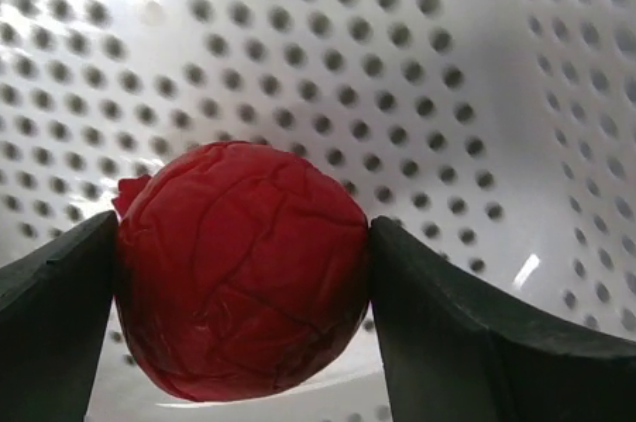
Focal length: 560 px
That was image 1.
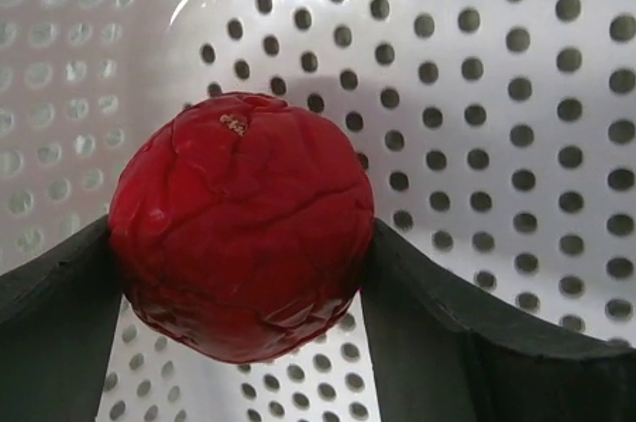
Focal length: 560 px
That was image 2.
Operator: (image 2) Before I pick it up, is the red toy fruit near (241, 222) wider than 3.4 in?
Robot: no
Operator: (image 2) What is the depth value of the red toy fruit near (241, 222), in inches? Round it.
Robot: 4 in
